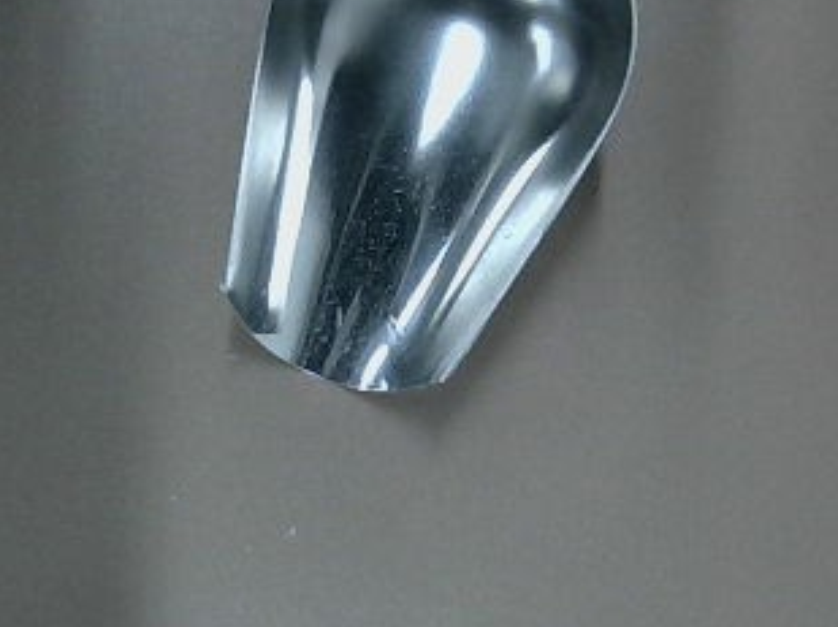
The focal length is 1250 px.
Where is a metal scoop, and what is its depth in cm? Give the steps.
Position in the image: (451, 20)
Edge pixels: (267, 35), (615, 104)
Span in pixels = √((615 - 267)² + (104 - 35)²) = 355 px
Physical span ≈ 9.8 cm
Depth = focal length × physical span / span in pixels = 1250 × 9.8 / 355 = 34.5 cm
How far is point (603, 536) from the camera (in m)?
0.380
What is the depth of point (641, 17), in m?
0.377
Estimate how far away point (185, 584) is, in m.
0.375
